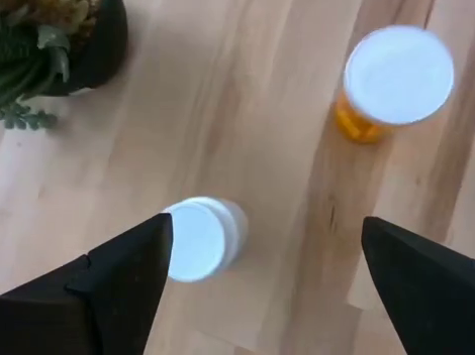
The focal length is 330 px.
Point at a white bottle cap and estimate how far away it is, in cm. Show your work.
Position in the image: (398, 72)
Endpoints: (344, 75), (453, 75)
Size in the image = 453 - 344 = 109 px
Real size ~ 4.5 cm
Distance from the camera = focal length * real size / size in the image = 330 * 4.5 / 109 = 13.6 cm
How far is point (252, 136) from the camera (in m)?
0.214
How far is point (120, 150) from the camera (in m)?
0.226
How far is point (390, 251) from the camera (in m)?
0.090
